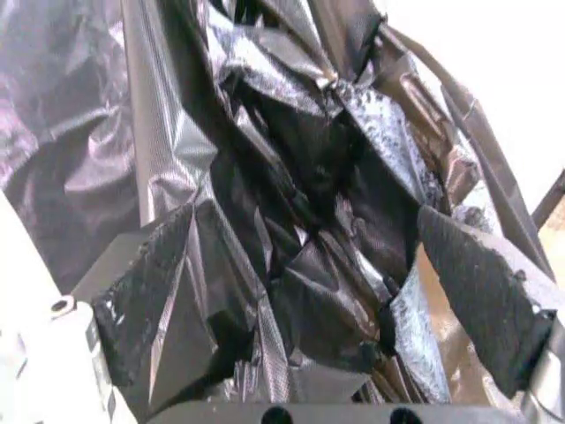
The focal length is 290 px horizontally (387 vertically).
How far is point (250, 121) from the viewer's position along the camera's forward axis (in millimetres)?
117

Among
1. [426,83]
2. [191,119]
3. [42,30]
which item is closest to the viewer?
[191,119]

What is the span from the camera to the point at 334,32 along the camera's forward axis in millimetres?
161

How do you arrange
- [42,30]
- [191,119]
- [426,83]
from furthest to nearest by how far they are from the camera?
[42,30]
[426,83]
[191,119]

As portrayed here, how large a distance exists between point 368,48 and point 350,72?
15 millimetres

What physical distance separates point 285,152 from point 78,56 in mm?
159

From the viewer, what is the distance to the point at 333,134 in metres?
0.112

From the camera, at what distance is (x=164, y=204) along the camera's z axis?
105 millimetres

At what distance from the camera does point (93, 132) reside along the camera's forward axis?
19.1 cm

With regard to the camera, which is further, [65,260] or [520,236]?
[65,260]

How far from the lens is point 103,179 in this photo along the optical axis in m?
0.192

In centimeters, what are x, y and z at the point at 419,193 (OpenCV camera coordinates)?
(5.2, -0.6, 10.5)

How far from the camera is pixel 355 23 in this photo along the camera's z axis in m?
0.163

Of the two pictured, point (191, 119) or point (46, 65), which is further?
point (46, 65)

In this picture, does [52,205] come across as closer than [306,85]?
No

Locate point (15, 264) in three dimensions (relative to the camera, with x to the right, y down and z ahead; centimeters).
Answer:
(-20.7, 2.9, 22.3)

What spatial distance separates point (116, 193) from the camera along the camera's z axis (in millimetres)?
193

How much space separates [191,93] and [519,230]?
0.136m

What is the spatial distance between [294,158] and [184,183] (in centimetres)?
4.5

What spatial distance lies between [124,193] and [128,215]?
0.038ft

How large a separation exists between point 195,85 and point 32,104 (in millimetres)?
147

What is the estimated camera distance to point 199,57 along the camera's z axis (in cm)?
11.2

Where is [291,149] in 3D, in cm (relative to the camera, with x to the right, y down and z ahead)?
(0.5, -2.0, 12.0)
